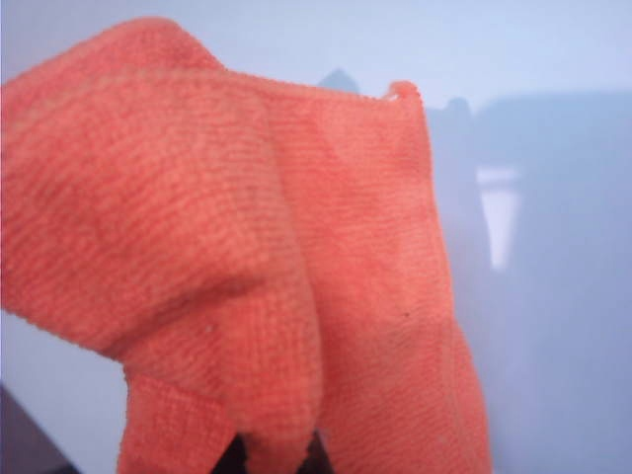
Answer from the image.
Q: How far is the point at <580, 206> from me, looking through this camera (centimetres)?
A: 18.1 centimetres.
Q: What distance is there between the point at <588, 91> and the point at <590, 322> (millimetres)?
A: 92 millimetres.
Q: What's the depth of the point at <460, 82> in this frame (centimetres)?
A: 20.2 centimetres.
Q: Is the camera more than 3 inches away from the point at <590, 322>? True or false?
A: True.
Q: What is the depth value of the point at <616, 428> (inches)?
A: 6.8 inches.
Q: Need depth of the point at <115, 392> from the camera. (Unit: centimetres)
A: 29.1 centimetres.
